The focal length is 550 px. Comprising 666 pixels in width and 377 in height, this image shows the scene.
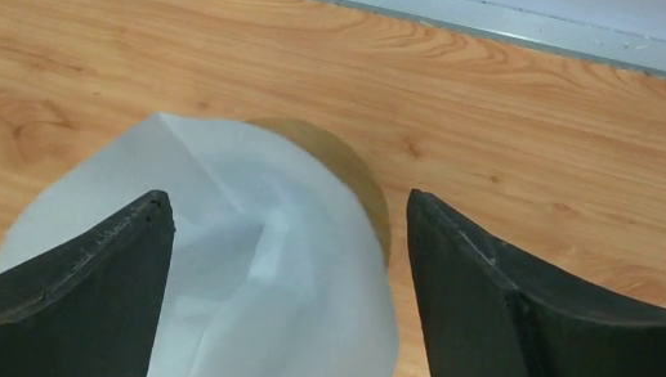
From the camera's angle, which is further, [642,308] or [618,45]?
[618,45]

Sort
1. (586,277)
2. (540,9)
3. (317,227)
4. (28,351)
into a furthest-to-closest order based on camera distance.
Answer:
(540,9) → (586,277) → (317,227) → (28,351)

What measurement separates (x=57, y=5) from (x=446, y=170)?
12.53 inches

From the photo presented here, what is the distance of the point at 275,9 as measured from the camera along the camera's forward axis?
0.394 meters

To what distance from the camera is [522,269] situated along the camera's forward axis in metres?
0.094

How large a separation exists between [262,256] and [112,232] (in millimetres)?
42

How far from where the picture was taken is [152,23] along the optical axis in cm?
39.7

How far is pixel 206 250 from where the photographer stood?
0.139m

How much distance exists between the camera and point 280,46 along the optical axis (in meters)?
0.390

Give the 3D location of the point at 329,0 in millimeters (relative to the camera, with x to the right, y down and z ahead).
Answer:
(-3, -138, 397)

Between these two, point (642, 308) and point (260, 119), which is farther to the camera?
point (260, 119)

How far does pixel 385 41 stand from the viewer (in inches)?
15.25

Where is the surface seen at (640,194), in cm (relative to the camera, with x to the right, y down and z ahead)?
(19.5, 0.3, 36.7)

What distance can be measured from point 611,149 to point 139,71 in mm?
330

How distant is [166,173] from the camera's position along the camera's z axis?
134 millimetres

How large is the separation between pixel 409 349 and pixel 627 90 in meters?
0.223

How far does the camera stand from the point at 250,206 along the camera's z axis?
13.8 cm

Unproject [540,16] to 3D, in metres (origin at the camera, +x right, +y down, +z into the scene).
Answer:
(0.145, -0.122, 0.390)

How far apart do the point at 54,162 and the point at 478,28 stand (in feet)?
1.046

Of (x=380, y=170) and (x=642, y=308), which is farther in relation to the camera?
(x=380, y=170)

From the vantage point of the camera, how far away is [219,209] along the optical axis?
0.137 metres

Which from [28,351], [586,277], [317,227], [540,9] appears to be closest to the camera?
[28,351]

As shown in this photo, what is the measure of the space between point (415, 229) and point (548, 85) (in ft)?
0.918
